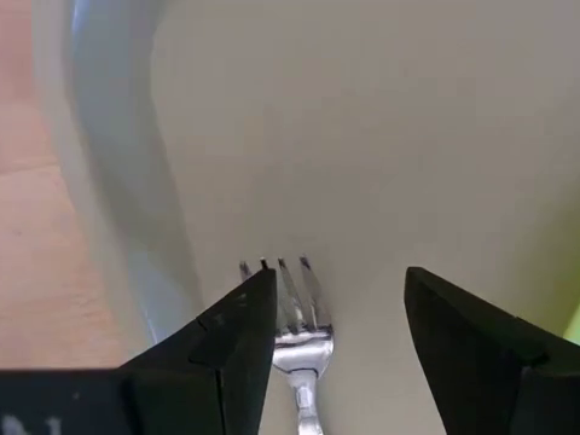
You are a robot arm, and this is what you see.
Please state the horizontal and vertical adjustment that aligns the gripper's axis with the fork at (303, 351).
11 mm to the left, 34 mm down.
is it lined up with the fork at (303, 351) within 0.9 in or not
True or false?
False.
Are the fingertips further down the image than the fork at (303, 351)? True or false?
False.
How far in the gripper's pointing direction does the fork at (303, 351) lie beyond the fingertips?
~16 mm.
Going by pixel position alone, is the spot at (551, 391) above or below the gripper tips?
Below.
